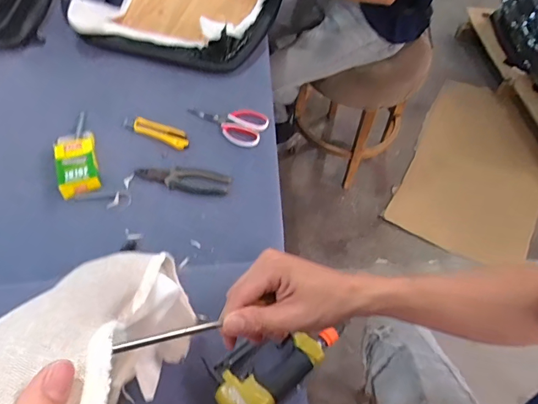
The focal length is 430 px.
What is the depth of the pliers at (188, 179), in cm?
85.7
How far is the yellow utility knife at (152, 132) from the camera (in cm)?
91.8
